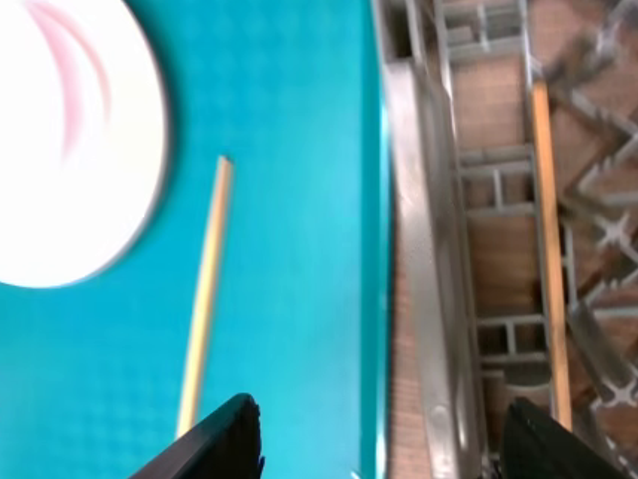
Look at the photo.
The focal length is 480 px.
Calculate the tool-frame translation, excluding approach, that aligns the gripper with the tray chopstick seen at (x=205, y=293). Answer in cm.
9.7 centimetres left and 6.6 centimetres down
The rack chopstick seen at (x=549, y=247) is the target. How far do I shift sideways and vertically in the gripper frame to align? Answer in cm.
7.8 centimetres right and 2.2 centimetres down
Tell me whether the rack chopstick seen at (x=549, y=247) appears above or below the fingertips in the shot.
above
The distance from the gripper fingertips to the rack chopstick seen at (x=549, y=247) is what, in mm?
roughly 153 millimetres
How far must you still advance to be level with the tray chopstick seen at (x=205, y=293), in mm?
roughly 162 millimetres
